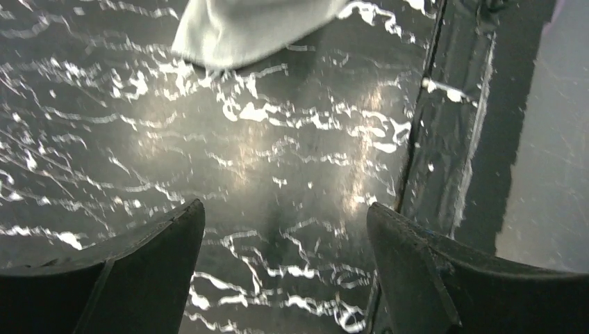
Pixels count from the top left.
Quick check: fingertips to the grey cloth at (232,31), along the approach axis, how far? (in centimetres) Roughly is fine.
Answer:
27 cm.
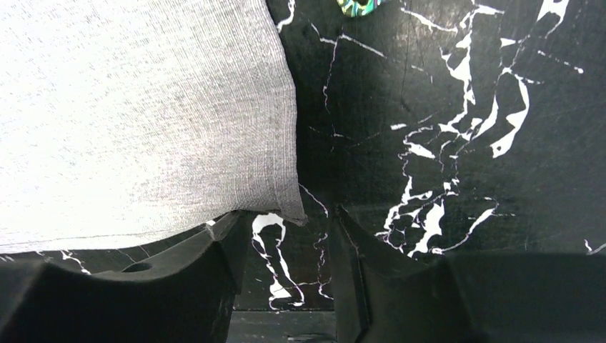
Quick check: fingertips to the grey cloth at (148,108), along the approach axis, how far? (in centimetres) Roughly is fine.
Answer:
3 cm.
